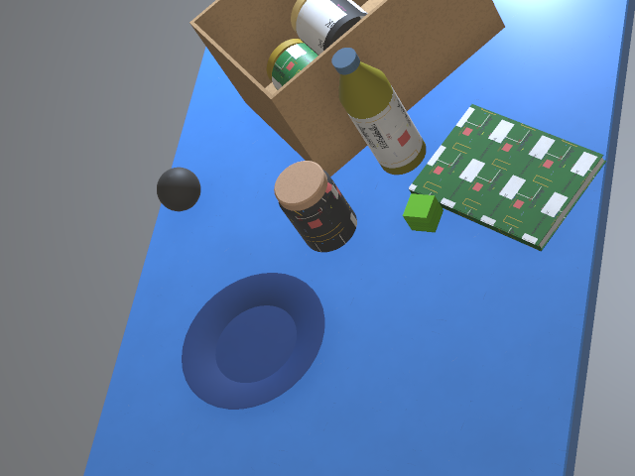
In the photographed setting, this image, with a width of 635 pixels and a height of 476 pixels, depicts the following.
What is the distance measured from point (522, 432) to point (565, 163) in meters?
0.345

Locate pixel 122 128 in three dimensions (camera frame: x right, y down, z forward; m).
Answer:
(-0.396, -0.223, 3.615)

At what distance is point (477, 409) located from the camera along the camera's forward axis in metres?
1.954

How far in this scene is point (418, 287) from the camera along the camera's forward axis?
2079mm

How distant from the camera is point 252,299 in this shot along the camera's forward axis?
7.077ft

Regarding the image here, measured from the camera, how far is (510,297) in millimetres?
2019

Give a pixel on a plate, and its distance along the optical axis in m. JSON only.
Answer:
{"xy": [253, 340], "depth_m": 2.127}

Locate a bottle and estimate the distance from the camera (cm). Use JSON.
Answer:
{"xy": [378, 114], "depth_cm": 209.4}

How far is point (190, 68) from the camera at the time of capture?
3632 mm

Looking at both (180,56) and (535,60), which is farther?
(180,56)

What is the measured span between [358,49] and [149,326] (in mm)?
431

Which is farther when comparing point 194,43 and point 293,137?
point 194,43

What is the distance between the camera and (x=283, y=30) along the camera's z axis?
2318 mm

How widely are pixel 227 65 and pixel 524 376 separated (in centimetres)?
56.8

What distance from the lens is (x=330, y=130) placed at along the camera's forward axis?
2.183 metres

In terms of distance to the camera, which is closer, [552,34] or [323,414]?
[323,414]

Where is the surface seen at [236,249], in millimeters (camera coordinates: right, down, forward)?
(-101, 14, 2223)

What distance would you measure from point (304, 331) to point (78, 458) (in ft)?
3.926

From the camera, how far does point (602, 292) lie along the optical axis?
2.941 meters
